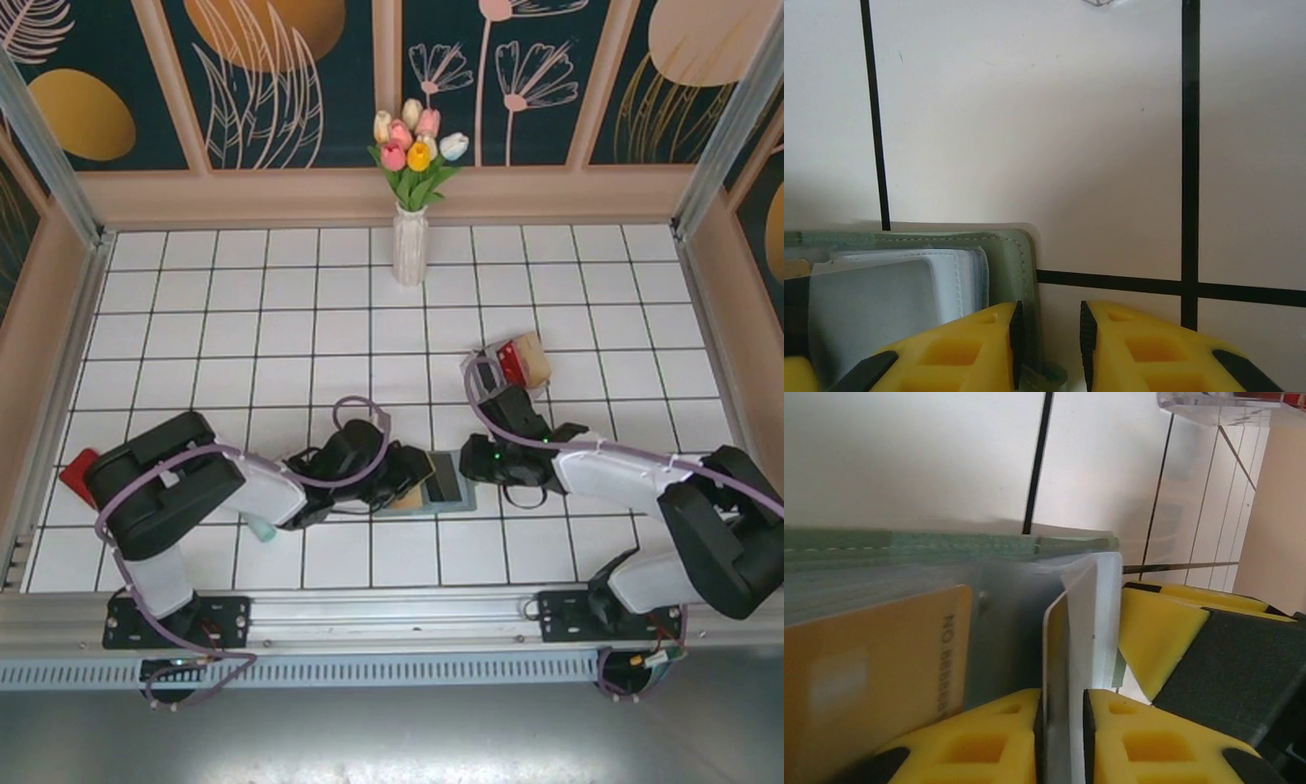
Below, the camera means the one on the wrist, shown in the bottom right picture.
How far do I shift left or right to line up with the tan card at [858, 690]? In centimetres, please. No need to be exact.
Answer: Left 3 centimetres
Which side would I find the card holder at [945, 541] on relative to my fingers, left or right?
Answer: Left
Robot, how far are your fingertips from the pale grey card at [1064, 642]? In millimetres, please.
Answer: 16 millimetres
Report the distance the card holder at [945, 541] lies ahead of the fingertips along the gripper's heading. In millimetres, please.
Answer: 5 millimetres
